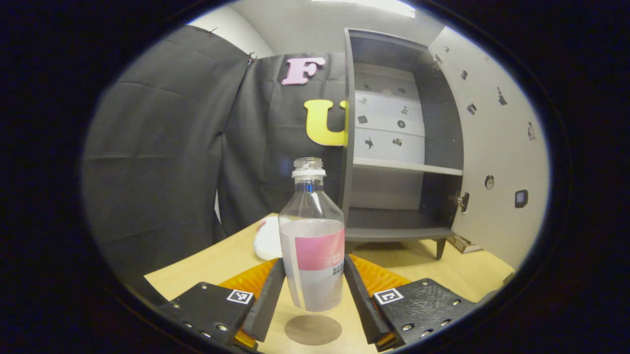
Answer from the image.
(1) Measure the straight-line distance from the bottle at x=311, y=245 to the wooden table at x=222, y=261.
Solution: Approximately 46.8 cm
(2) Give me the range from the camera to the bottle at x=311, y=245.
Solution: Approximately 11.3 cm
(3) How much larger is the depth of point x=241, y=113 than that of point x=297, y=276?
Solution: Approximately 81.9 cm
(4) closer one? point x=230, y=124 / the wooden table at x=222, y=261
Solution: The wooden table at x=222, y=261
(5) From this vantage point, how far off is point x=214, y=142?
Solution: Approximately 85.8 cm
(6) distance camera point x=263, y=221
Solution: Approximately 54.6 cm
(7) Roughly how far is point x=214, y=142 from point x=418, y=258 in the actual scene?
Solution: Approximately 128.7 cm
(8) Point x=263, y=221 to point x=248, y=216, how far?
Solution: Approximately 55.1 cm
